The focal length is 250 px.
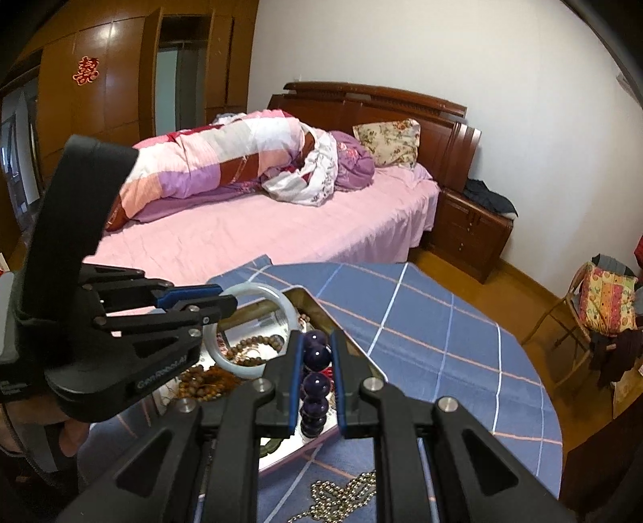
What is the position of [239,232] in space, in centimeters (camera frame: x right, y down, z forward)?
(-21.9, -12.4, 69.8)

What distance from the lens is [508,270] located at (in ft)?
4.910

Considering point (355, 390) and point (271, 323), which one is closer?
point (355, 390)

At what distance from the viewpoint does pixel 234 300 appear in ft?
0.585

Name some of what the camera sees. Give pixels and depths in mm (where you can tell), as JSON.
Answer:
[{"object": "purple bead bracelet", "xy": [316, 382]}, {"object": "bangle", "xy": [249, 326]}, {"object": "silver chain", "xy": [342, 495]}, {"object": "tin", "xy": [318, 309], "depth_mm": 262}]

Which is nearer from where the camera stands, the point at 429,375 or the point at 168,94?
the point at 429,375

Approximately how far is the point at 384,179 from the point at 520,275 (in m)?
1.353

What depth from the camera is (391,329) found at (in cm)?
29.0

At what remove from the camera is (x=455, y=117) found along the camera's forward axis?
1256 millimetres

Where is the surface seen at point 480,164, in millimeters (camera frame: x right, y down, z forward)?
(1208, -796, 1355)

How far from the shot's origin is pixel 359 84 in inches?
61.41

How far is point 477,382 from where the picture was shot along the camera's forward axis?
0.230 meters

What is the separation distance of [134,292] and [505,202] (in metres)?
1.845

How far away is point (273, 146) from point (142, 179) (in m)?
0.494

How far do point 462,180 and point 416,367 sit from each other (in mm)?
1539

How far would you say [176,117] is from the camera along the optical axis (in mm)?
2511

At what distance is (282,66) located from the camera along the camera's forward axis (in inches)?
76.91

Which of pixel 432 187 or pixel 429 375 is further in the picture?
pixel 432 187
